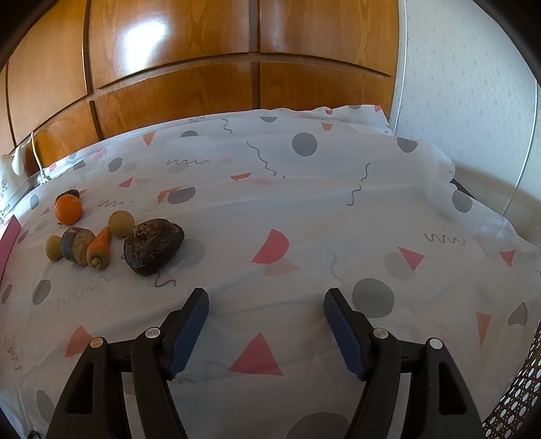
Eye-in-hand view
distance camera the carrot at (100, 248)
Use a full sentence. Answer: The distance between the lens and the carrot at (100, 248) is 0.127 metres.
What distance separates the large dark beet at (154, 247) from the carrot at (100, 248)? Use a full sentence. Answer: distance from the large dark beet at (154, 247) to the carrot at (100, 248) is roughly 0.058 metres
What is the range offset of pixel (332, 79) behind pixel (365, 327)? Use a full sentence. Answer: With pixel (365, 327) set to zero depth, pixel (332, 79) sits at 0.286 metres.
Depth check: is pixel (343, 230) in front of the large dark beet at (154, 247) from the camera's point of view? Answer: No.
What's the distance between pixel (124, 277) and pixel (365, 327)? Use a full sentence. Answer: The straight-line distance between pixel (124, 277) and pixel (365, 327) is 0.155 metres.
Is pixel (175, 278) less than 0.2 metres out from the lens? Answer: Yes.
